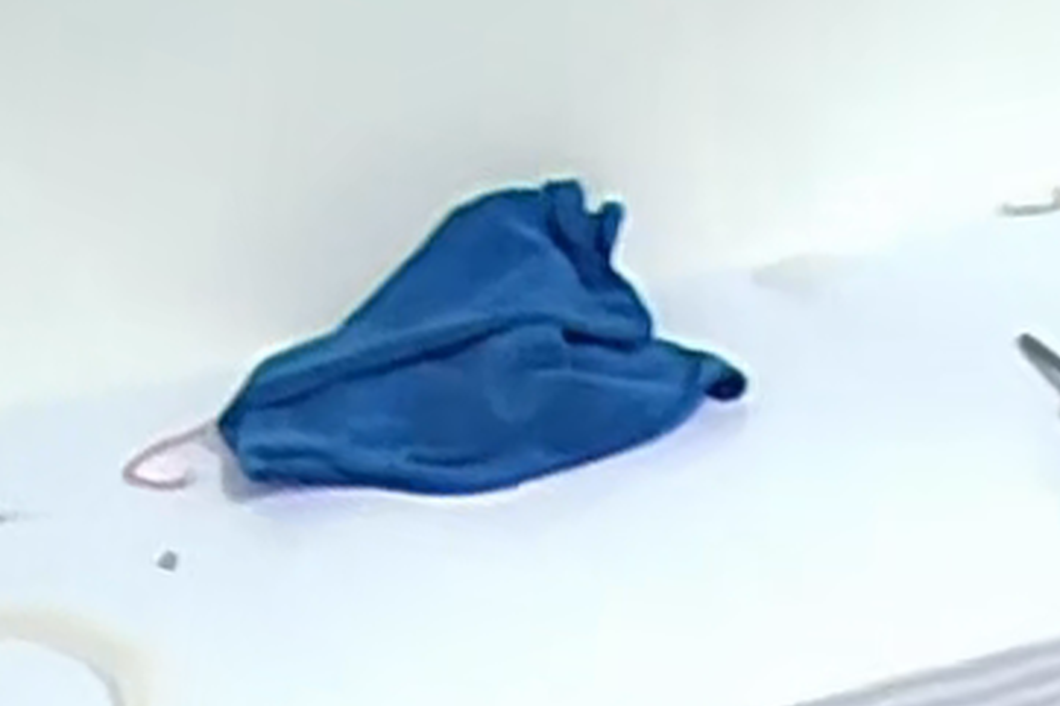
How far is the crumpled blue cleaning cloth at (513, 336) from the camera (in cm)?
98.7
